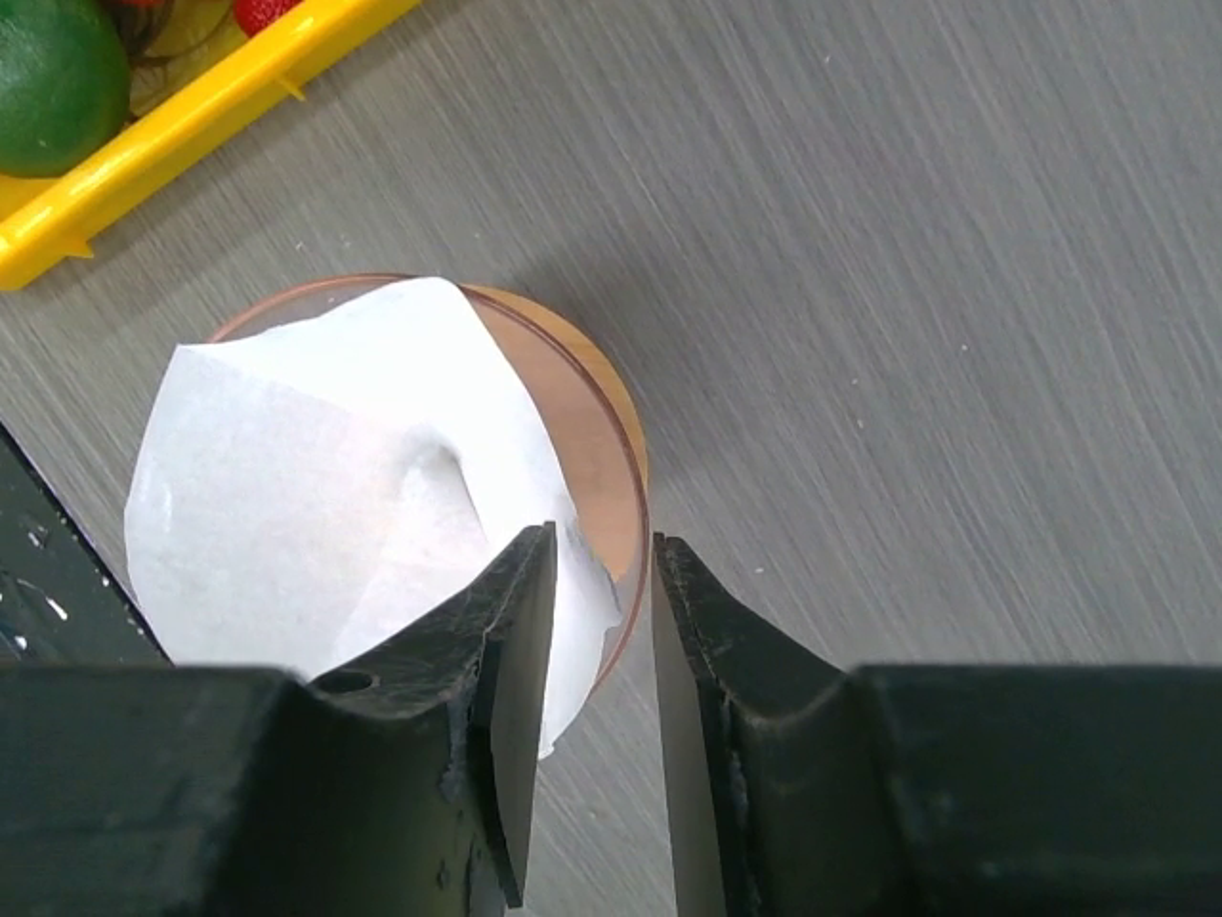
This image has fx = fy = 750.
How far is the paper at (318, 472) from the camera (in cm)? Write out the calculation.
Actual span ≈ 9.1 cm
Edge pixels: (148, 429), (584, 541)
Apparent span = √((584 - 148)² + (541 - 429)²) = 450 px
Depth = focal length × actual span / apparent span = 750 × 9.1 / 450 = 15.2 cm
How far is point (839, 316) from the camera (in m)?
0.370
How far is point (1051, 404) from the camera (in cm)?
38.2
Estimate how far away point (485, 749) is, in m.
0.072
